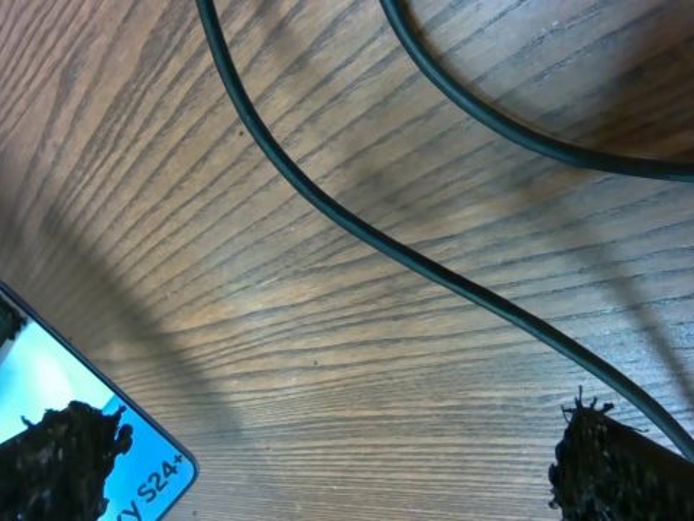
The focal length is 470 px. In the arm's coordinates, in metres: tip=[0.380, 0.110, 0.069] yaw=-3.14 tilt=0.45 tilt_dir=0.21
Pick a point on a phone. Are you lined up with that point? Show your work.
Phone: at (38, 375)
Going straight down, the gripper lands at: (446, 255)
Offset right in the image ≈ -0.158 m
Offset up in the image ≈ -0.070 m
Image right, in the arm's axes = (cos(yaw), sin(yaw)) = (cos(-3.14), sin(-3.14)) = (-1.000, -0.002)
Image up, in the arm's axes = (-sin(yaw), cos(yaw)) = (0.002, -1.000)
Move = offset right * image right + offset up * image up = -0.158 * (-1.000, -0.002) + (-0.070) * (0.002, -1.000) = (0.158, 0.070) m
Target = tip + move = (0.380, 0.110) + (0.158, 0.070) = (0.538, 0.180) m
Length of the move = sqrt(0.158^2 + 0.070^2) = 0.173 m
Lined up (within 0.02 m)? 0.173 >= 0.02, so no
